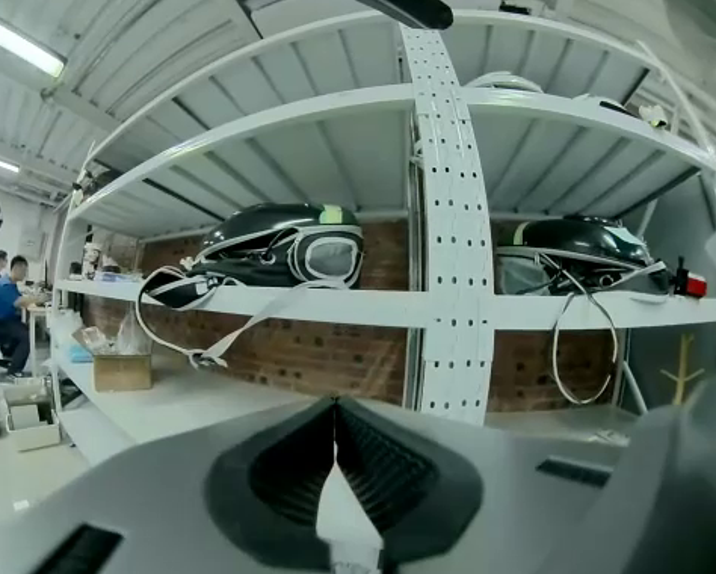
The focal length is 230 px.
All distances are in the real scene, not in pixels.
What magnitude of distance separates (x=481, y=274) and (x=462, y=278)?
0.102 ft

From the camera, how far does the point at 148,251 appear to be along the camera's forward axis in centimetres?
133.3

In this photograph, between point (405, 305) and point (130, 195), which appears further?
point (130, 195)

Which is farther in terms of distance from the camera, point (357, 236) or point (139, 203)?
point (139, 203)

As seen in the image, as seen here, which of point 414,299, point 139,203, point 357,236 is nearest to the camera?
point 414,299

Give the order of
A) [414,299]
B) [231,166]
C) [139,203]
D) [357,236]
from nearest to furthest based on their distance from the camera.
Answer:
[414,299] < [357,236] < [231,166] < [139,203]

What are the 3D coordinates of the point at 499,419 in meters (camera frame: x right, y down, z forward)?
(0.583, 0.529, 0.790)

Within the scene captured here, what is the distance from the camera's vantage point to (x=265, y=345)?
1.075 meters

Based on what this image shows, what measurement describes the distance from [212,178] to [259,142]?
29.8 centimetres

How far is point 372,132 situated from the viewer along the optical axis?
49.7cm

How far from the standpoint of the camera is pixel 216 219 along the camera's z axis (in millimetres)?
1054

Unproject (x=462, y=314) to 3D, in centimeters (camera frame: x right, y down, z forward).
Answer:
(15.1, 4.0, 31.6)

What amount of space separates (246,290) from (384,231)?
75.5 cm

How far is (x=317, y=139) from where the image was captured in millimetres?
527

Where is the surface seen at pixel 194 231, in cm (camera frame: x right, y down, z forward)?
(-99.8, -34.4, 116.6)

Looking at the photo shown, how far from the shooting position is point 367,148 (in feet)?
1.861

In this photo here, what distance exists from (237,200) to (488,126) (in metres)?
0.924

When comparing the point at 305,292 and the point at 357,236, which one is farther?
the point at 357,236

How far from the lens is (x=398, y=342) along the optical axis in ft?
3.165

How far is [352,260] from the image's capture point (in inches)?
20.70

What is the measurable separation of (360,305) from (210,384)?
3.220ft

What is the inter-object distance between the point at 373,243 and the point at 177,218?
3.485 feet

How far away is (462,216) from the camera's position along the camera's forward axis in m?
0.332
